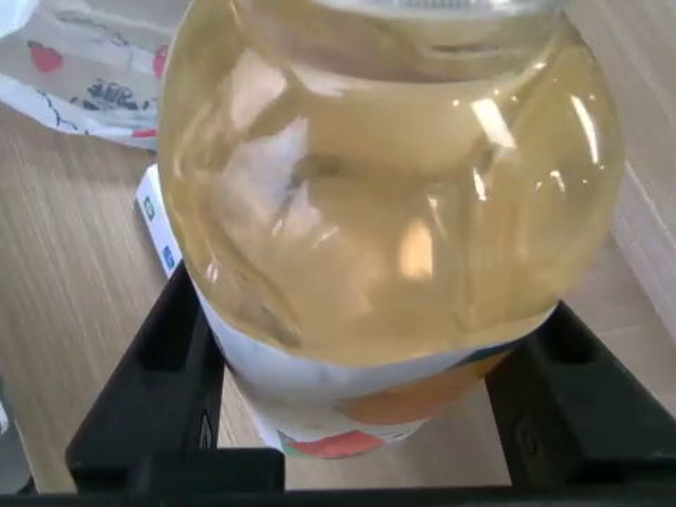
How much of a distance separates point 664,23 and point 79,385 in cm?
51.2

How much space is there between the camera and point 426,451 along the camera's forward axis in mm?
449

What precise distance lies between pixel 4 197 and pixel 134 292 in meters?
0.124

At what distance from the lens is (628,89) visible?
28.9cm

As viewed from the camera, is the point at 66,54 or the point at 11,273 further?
the point at 66,54

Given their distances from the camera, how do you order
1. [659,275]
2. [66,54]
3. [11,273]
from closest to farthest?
[659,275]
[11,273]
[66,54]

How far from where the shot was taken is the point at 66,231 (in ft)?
1.169

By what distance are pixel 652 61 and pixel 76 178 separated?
439 mm

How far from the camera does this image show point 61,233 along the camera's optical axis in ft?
1.161

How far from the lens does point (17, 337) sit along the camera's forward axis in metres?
0.316

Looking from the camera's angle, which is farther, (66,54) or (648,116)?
(66,54)

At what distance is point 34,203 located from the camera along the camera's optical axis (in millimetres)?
352

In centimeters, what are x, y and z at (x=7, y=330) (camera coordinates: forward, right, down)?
(31.4, -23.9, 5.6)

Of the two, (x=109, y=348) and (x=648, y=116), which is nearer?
(x=648, y=116)

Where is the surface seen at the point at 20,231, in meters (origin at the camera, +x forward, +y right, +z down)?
(0.340, -0.248, -0.017)

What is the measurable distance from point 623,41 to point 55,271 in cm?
43.3

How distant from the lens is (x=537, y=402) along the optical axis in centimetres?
6.2

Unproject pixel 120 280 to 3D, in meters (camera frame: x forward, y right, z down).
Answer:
(0.364, -0.178, 0.023)

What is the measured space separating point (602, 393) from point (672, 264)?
0.778 ft

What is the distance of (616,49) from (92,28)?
1.429 ft

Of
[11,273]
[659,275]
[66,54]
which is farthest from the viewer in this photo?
[66,54]

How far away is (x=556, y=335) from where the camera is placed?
7.0cm

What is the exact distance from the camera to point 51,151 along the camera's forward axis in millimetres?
370
